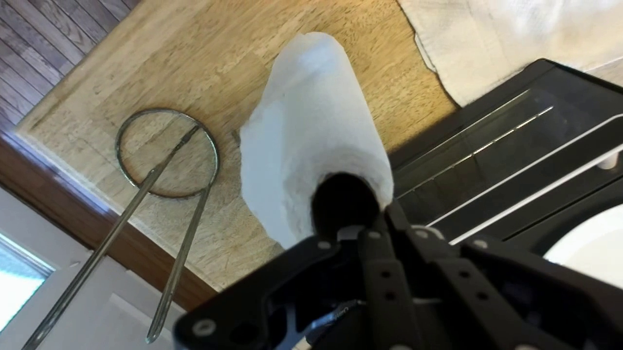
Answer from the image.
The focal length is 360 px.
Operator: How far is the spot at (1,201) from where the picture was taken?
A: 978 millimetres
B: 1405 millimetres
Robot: B: 1405 millimetres
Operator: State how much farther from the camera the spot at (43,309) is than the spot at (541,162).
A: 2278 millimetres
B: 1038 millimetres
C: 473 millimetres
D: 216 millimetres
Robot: B: 1038 millimetres
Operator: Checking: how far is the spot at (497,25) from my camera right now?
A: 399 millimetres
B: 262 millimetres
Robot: A: 399 millimetres
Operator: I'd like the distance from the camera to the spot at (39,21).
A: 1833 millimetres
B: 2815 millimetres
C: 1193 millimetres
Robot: C: 1193 millimetres
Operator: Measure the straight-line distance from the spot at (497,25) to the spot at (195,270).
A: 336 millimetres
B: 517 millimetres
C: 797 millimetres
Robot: B: 517 millimetres
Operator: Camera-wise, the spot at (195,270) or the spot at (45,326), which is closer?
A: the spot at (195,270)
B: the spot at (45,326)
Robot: B: the spot at (45,326)
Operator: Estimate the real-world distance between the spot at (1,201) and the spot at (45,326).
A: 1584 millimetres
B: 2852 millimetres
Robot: A: 1584 millimetres
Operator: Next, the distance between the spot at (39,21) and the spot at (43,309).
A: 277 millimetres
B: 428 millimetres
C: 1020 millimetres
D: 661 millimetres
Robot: C: 1020 millimetres
